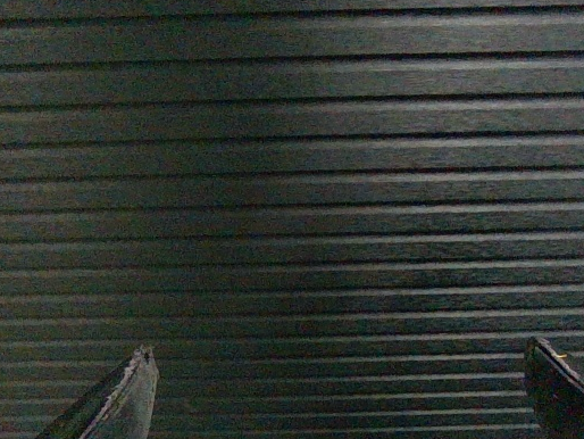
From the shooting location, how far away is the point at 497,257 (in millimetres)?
314

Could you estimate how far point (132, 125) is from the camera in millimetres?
274

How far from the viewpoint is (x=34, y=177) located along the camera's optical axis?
0.953 ft

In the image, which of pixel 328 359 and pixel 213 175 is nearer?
pixel 213 175

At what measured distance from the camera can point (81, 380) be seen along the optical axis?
14.43 inches

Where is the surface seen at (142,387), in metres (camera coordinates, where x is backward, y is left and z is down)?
(-0.089, 0.030, 0.033)

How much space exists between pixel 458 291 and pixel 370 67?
0.170 meters

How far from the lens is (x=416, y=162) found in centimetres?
28.3

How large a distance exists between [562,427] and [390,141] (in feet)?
0.699

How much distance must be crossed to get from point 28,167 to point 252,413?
251 millimetres

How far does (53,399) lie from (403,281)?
305 millimetres

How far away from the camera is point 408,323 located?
13.45 inches

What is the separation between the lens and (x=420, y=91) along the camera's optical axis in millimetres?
264

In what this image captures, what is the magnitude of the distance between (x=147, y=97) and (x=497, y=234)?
238 millimetres

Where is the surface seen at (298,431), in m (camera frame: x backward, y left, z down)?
(-0.386, -0.005, 0.185)

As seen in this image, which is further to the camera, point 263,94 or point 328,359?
point 328,359

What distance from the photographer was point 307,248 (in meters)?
0.308

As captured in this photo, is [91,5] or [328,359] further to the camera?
[328,359]

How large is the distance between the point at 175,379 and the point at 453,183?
25.8cm

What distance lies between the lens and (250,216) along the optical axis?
297mm

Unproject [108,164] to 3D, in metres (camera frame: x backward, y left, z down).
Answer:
(-0.285, 0.113, -0.034)
